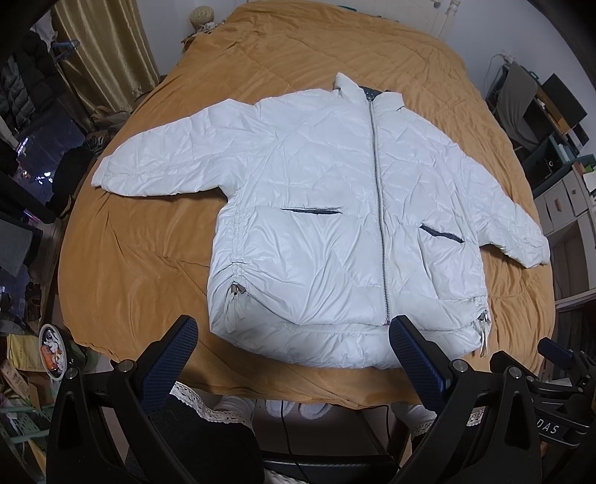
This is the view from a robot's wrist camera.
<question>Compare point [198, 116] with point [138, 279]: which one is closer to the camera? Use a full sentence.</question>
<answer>Of point [198, 116] and point [138, 279], the one in front from the camera's view is point [138, 279].</answer>
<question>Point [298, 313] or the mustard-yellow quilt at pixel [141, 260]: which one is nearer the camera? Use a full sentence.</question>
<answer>Comparing how far point [298, 313] and the mustard-yellow quilt at pixel [141, 260] are from the camera, the nearer is point [298, 313].</answer>
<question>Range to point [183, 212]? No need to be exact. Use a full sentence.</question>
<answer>The depth at point [183, 212] is 0.39 m.</answer>
